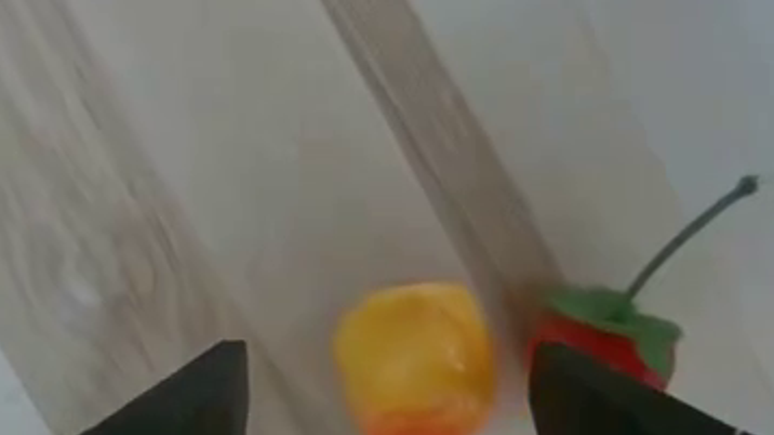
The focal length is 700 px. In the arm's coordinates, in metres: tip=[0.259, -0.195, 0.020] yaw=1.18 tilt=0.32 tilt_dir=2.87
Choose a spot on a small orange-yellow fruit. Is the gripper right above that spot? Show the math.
Small orange-yellow fruit: at (414, 366)
Going straight down, the gripper lands at: (400, 366)
Gap right in the image ≈ 0.001 m
Gap up in the image ≈ -0.001 m
Image right, in the arm's axes = (cos(yaw), sin(yaw)) = (cos(1.18), sin(1.18)) = (0.381, 0.925)
Image up, in the arm's axes = (-sin(yaw), cos(yaw)) = (-0.925, 0.381)
Move = gap right * image right + gap up * image up = 0.001 * (0.381, 0.925) + (-0.001) * (-0.925, 0.381) = (0.001, 0.001) m
Target = tip + move = (0.259, -0.195) + (0.001, 0.001) = (0.260, -0.194) m
Length of the move = sqrt(0.001^2 + 0.001^2) = 0.001 m
Lined up (within 0.02 m)? 0.001 < 0.02, so yes
